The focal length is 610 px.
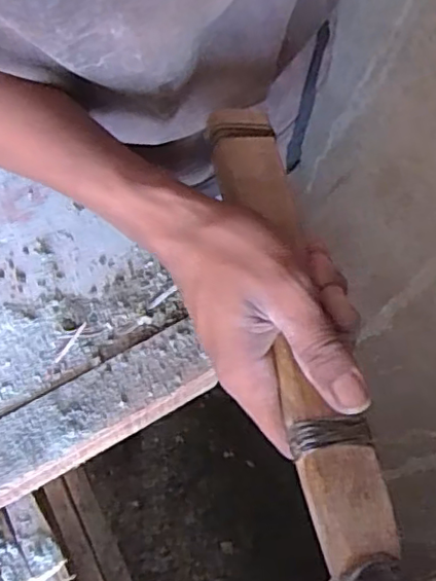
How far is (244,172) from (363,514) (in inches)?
7.33

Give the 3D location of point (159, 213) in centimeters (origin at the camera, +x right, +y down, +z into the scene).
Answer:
(-3.0, -3.9, 30.1)

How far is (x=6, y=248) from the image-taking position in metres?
0.387

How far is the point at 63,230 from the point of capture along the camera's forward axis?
15.62 inches

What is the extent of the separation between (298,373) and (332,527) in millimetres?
65

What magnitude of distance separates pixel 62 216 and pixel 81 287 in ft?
0.172

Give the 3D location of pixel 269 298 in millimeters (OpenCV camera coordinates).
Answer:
(22, 3, 284)

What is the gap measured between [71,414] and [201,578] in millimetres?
1010

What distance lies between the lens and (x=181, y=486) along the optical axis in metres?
1.316

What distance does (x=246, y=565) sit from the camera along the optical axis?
4.057 ft

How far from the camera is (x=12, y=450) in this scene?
0.342m

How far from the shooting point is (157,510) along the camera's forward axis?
128.9 centimetres

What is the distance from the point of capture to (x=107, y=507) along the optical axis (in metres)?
1.268

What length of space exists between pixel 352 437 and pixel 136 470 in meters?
1.119

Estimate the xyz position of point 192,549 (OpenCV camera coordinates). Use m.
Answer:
(-0.059, 0.520, 1.258)

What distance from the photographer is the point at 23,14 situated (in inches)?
10.94

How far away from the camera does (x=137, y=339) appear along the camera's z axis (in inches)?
14.96

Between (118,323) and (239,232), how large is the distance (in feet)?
0.418
